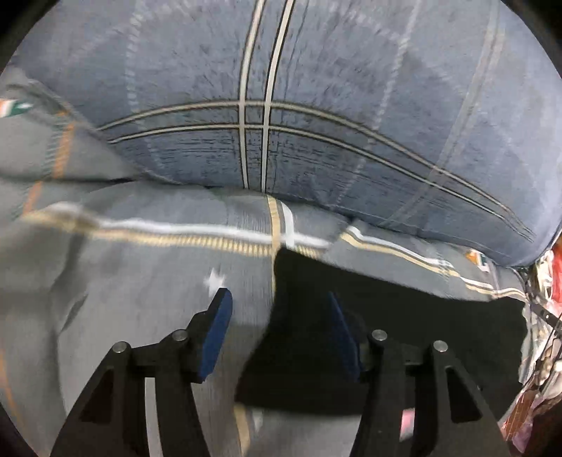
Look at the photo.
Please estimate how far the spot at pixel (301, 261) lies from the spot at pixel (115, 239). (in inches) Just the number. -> 5.4
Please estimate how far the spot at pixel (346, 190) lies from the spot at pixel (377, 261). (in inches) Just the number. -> 2.8
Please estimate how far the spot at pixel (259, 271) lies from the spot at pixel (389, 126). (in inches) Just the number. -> 5.4
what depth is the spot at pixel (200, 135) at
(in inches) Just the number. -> 5.1
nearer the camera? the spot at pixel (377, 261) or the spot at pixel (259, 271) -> spot at pixel (259, 271)
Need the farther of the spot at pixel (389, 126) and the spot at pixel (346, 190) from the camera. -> spot at pixel (346, 190)
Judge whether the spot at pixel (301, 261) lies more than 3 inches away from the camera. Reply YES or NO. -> YES
